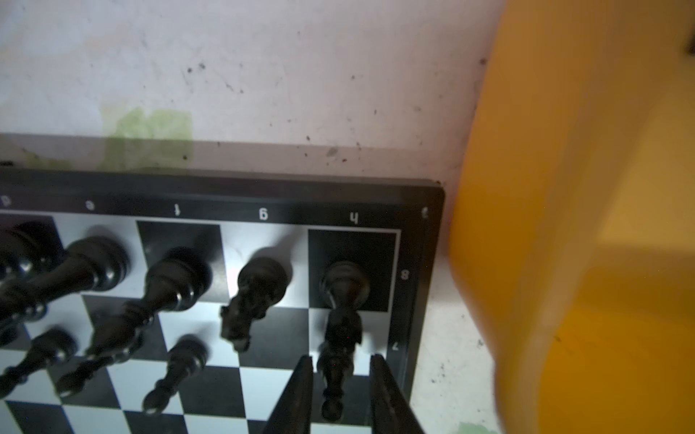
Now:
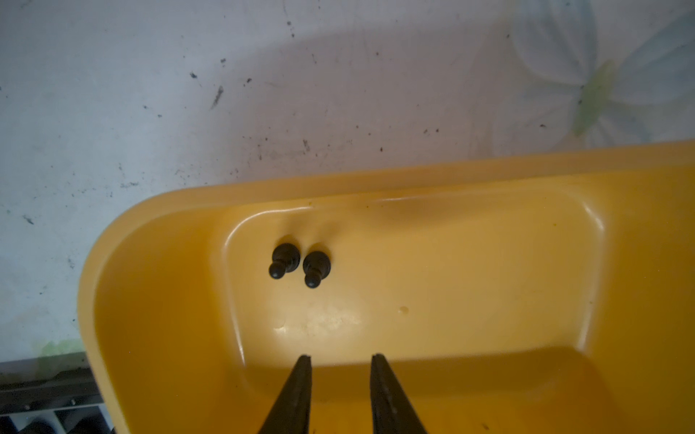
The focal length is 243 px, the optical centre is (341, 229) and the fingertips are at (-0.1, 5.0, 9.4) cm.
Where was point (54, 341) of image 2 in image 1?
[143, 109]
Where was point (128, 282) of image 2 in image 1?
out of view
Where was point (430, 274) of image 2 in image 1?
out of view
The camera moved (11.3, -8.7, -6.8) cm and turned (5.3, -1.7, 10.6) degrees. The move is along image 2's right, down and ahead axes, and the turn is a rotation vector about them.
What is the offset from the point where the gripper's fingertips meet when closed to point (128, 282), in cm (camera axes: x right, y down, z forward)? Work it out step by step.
Match in image 1: out of view, so can't triangulate
Estimated depth: about 8.8 cm
Right of the camera = (x - centre x) * depth / focal length = (128 - 341) * 8.8 / 243 = -7.7 cm
Down from the camera = (y - centre y) * depth / focal length = (282 - 229) * 8.8 / 243 = 1.9 cm
From the fingertips = (right, down, depth) - fingertips = (-7.7, 1.9, 8.8) - (-0.1, 5.0, 9.4) = (-7.6, -3.1, -0.6) cm
Between the fingers? no
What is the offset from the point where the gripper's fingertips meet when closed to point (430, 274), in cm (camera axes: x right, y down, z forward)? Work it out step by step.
Match in image 1: out of view, so can't triangulate
Estimated depth: about 14.1 cm
Right of the camera = (x - centre x) * depth / focal length = (430 - 341) * 14.1 / 243 = 5.2 cm
Down from the camera = (y - centre y) * depth / focal length = (274 - 229) * 14.1 / 243 = 2.6 cm
From the fingertips = (right, down, depth) - fingertips = (5.2, 2.6, 14.1) - (-0.1, 5.0, 9.4) = (5.3, -2.4, 4.7) cm
Between the fingers? no
